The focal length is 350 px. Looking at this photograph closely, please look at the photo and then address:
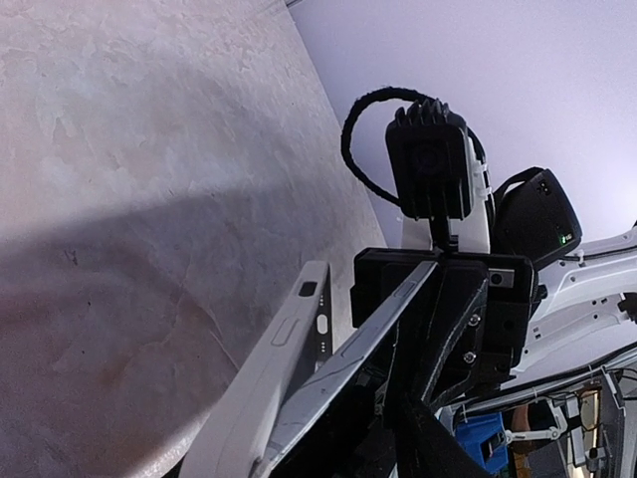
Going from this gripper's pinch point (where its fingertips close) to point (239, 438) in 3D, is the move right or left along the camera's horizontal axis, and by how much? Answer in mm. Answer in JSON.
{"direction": "left", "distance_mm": 17}

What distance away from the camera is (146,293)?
14.4 cm

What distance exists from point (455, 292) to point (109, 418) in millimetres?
150

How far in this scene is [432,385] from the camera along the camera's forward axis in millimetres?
117

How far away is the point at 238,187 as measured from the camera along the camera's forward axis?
0.800ft

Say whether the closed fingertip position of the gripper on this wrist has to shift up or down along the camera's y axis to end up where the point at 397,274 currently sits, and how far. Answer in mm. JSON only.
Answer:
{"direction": "up", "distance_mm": 34}

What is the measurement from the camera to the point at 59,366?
0.094 meters

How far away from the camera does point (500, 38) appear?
546 millimetres

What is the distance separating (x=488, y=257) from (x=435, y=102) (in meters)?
0.084

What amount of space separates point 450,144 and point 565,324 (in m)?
0.410

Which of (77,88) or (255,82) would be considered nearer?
(77,88)

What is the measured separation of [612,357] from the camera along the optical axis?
1.933 feet

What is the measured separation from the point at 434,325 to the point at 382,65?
634 millimetres

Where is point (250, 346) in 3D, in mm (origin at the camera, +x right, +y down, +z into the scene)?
(-41, 62, 198)

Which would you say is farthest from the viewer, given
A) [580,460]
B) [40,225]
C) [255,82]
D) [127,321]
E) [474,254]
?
[580,460]

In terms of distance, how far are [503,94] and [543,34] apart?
6.58 inches

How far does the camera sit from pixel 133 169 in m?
0.158

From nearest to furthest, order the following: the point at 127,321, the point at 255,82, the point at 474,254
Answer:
the point at 127,321, the point at 474,254, the point at 255,82

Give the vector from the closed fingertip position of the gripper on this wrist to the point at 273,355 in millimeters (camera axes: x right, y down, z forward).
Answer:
(-13, -22, -9)

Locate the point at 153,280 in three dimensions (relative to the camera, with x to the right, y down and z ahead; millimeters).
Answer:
(-77, 19, 150)

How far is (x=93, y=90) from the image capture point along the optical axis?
0.141 meters

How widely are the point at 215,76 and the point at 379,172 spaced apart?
453mm

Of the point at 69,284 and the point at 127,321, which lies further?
the point at 127,321

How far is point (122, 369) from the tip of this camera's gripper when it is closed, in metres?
0.083

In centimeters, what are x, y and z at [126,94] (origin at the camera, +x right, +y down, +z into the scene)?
(-10.7, -8.1, 16.4)

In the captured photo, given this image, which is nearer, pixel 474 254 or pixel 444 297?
pixel 444 297

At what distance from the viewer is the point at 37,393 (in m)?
0.082
